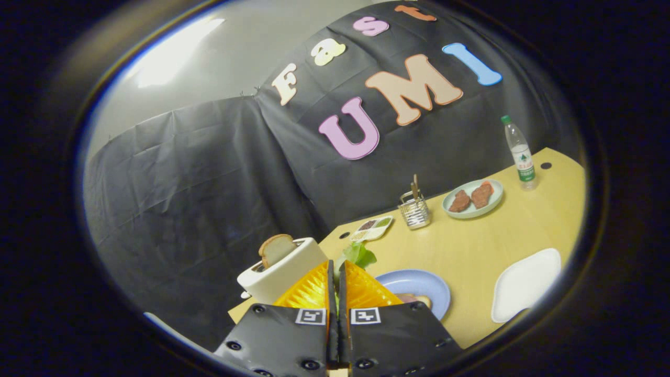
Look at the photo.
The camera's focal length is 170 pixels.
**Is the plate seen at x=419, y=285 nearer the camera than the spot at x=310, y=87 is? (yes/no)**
Yes

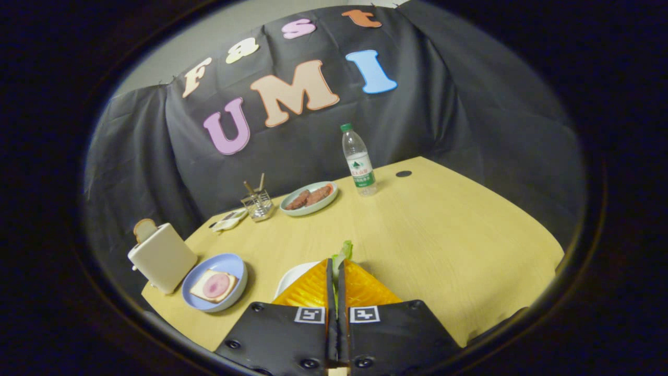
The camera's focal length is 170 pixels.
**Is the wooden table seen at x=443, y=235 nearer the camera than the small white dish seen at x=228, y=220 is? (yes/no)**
Yes

